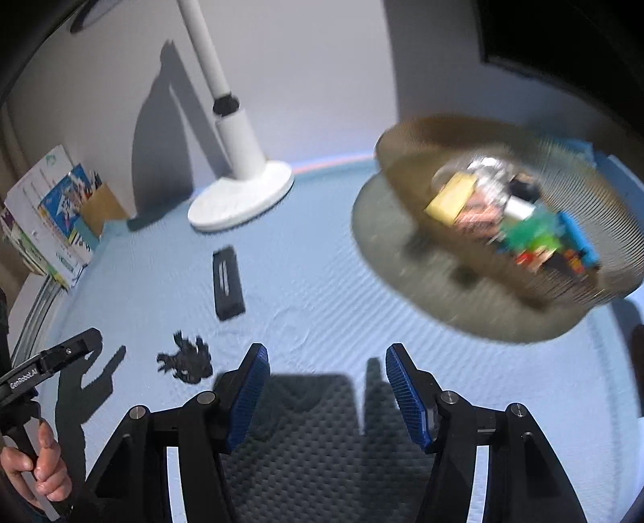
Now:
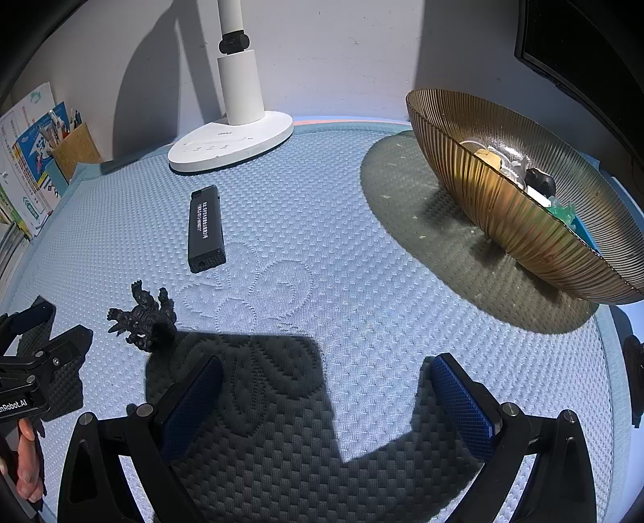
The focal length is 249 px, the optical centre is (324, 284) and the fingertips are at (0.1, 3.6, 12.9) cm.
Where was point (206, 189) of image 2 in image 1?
[224, 249]
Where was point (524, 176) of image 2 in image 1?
[508, 186]
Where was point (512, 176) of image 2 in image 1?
[493, 191]
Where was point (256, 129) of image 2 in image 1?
[260, 185]
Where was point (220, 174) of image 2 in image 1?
[235, 232]
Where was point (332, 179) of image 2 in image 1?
[328, 227]
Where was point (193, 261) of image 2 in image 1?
[220, 311]
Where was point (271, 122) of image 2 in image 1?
[272, 176]
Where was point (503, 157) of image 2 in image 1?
[483, 173]
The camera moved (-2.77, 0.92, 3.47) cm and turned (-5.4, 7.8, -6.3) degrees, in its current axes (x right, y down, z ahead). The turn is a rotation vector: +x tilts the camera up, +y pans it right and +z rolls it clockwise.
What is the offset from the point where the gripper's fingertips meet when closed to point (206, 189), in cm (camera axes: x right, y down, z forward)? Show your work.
Match in image 1: (224, 249)
Lens distortion: too large to triangulate
Depth by eye ≈ 17.7 cm
Right of the camera ≈ -9.7 cm
Down from the camera ≈ -7.8 cm
From the fingertips = (right, down, depth) − fingertips = (-9.7, -7.8, 17.7) − (0.1, 3.6, 12.9) = (-9.8, -11.4, 4.8) cm
Would closing now pinch that exact spot? no
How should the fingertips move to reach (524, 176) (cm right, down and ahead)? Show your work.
Match in image 1: (508, 186)
Lens distortion: too large to triangulate
Depth by eye ≈ 17.5 cm
Right of the camera ≈ 20.5 cm
Down from the camera ≈ -11.2 cm
From the fingertips = (right, down, depth) − fingertips = (20.5, -11.2, 17.5) − (0.1, 3.6, 12.9) = (20.4, -14.8, 4.6) cm
Would closing now pinch that exact spot? no
